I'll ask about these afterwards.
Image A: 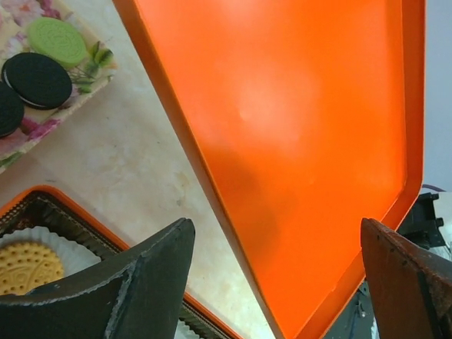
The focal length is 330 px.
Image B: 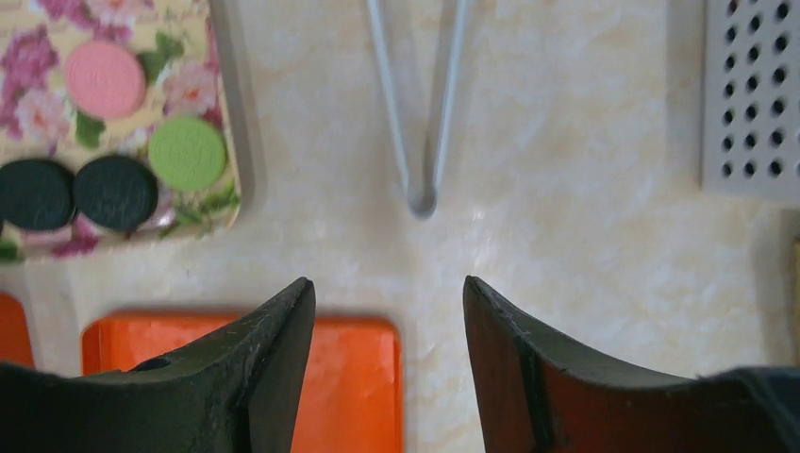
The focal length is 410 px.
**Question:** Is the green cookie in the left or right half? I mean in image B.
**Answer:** Left

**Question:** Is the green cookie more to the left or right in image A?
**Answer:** Left

